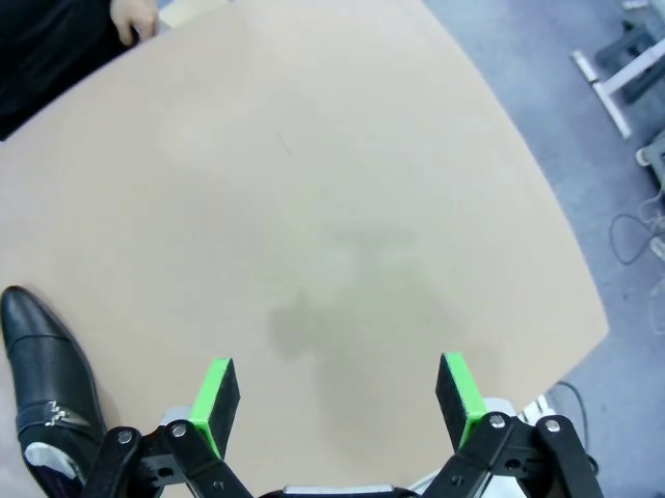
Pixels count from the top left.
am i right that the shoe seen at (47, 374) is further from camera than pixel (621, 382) no
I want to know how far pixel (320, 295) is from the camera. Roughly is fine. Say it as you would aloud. thirty-six centimetres
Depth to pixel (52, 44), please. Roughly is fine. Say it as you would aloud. forty-one centimetres
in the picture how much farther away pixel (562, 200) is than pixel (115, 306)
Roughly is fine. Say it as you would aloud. one hundred three centimetres
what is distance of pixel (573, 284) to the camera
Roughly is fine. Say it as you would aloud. thirty-eight centimetres
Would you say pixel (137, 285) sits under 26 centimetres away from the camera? no
